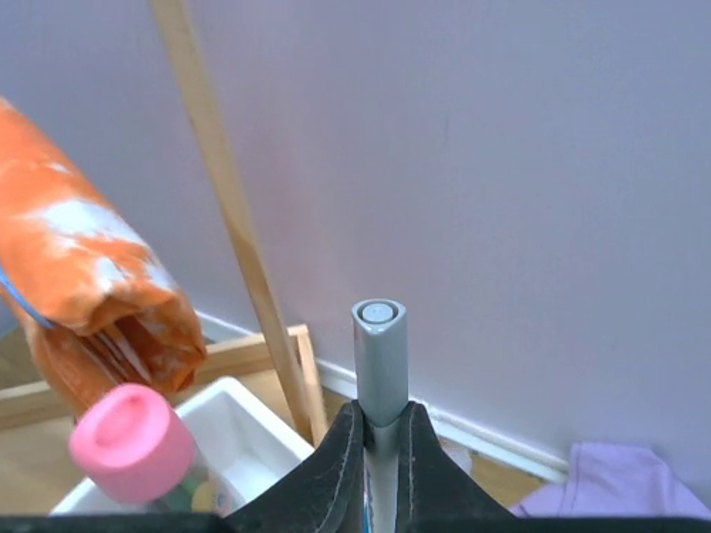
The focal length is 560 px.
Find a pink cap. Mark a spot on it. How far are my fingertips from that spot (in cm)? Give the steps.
Where the fingertips would meet: pixel (386, 418), depth ≈ 14.9 cm
Pink cap: pixel (131, 444), depth ≈ 22.4 cm
Forward = object depth - fingertip depth = 22.4 - 14.9 = 7.5 cm
Right of the fingertips ≈ -10.6 cm
Down from the fingertips ≈ 2.1 cm
Total distance = sqrt(forward^2 + right^2 + down^2) = sqrt(7.5^2 + (-10.6)^2 + 2.1^2) = 13.2 cm
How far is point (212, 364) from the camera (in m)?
0.664
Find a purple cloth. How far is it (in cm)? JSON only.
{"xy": [615, 479], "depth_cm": 51.8}
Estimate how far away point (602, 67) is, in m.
0.332
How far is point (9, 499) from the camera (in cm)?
58.0
